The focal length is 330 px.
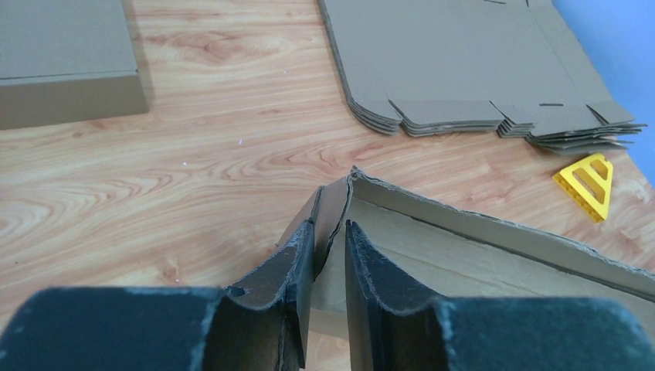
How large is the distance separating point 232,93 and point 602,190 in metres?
0.57

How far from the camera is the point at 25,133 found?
0.31 metres

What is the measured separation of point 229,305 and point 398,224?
0.19 meters

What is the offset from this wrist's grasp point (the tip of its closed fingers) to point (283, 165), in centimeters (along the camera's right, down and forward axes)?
(-5.5, -4.4, 23.2)

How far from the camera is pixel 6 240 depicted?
273mm

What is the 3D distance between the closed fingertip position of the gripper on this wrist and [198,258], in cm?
21.2

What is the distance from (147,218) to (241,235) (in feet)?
0.29

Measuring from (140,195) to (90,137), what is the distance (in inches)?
3.12

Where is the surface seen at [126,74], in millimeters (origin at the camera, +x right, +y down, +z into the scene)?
(-189, -104, 302)

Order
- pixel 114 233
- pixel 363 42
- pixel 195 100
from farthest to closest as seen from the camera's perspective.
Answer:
pixel 363 42 → pixel 195 100 → pixel 114 233

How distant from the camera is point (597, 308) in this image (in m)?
0.03

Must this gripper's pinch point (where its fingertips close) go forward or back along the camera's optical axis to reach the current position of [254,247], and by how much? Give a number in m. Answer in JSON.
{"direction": "forward", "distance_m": 0.183}

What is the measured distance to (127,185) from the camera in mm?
319

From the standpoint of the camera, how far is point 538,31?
2.206 ft

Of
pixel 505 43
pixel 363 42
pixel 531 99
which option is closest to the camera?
pixel 363 42

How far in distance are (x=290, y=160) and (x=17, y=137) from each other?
257 millimetres

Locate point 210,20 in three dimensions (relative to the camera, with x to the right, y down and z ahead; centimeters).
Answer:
(-16.2, -22.1, 43.6)

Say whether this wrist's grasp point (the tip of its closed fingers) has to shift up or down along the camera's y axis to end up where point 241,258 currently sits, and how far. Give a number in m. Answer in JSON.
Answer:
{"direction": "down", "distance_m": 0.051}

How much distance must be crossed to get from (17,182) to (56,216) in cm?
4.7

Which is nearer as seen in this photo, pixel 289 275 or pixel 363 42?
pixel 289 275

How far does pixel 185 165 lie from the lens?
346 millimetres

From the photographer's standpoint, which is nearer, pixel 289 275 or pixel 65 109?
pixel 289 275

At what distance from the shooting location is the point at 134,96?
327mm

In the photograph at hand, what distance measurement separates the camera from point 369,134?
1.442 feet

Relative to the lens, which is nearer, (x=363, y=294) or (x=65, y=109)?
(x=363, y=294)

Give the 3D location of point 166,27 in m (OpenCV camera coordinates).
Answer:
(-0.207, -0.200, 0.410)

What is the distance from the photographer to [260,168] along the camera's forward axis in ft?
1.22
